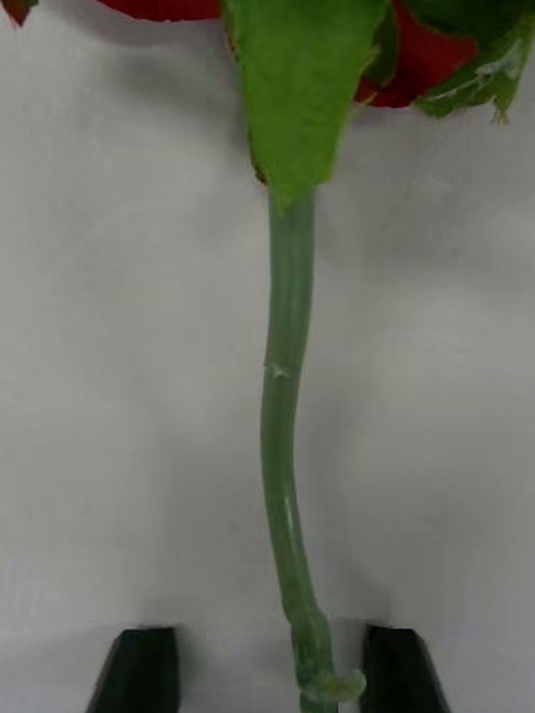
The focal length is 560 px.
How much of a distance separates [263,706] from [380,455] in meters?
0.053

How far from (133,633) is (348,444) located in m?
0.052

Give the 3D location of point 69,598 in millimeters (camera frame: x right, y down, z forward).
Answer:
(-36, 44, 100)

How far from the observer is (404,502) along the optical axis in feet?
0.326

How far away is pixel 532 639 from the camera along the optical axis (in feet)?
0.338

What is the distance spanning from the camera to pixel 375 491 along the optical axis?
99 millimetres

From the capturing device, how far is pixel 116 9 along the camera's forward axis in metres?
0.087

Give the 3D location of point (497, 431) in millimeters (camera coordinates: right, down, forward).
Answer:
(41, 13, 98)

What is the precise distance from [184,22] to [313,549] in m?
0.092

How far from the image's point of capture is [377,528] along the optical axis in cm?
10.0

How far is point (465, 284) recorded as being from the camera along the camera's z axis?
0.095 m

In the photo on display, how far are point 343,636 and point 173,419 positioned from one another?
0.051 meters

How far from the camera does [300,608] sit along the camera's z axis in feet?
0.330

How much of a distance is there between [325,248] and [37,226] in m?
0.048

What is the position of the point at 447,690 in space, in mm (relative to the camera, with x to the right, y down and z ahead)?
(34, 64, 104)

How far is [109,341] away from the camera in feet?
0.312

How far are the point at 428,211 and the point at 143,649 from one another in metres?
0.089

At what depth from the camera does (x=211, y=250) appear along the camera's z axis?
0.307 feet
